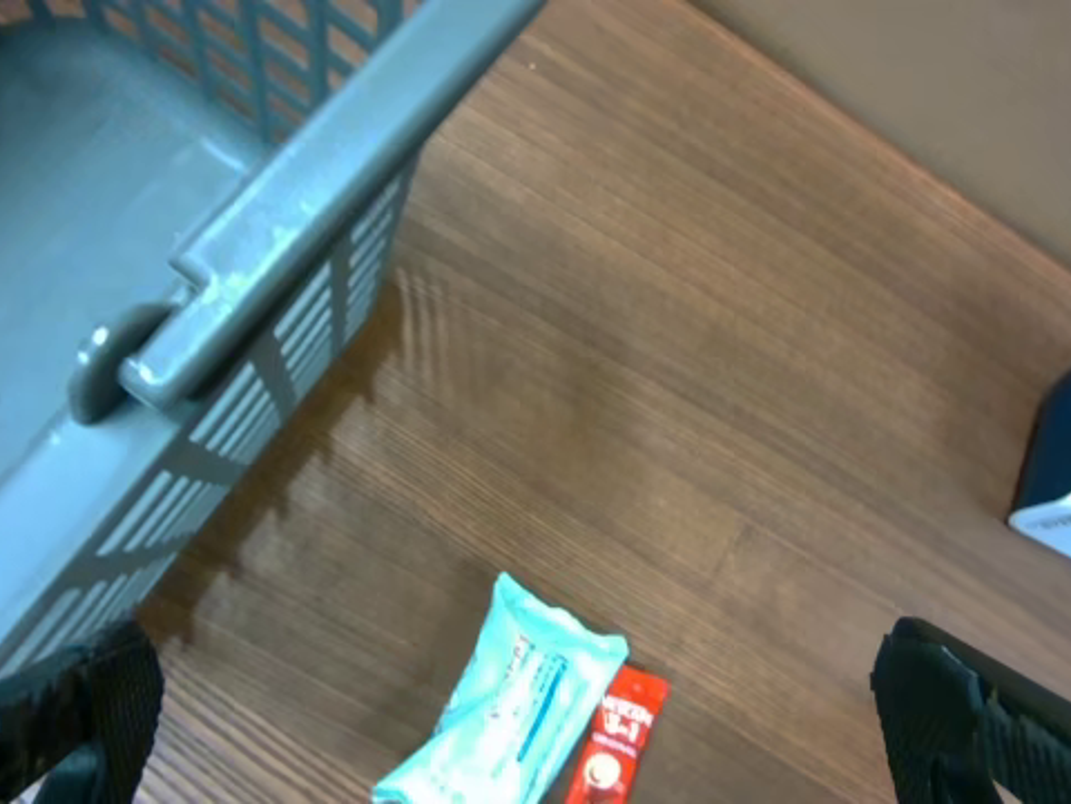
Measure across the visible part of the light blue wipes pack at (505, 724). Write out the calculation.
Real size ≈ 6.3 cm
Opposite edges: (454, 694), (565, 759)
Apparent size = sqrt((565 - 454)^2 + (759 - 694)^2) = 129 px
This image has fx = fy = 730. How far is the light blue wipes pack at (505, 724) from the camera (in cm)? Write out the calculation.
Depth = focal length * real size / apparent size = 730 * 6.3 / 129 = 35.7 cm
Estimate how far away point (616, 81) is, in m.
0.463
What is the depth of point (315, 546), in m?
0.374
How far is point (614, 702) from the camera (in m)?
0.377
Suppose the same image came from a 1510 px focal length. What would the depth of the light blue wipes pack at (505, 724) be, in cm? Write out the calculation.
Depth = focal length * real size / apparent size = 1510 * 6.3 / 129 = 73.7 cm
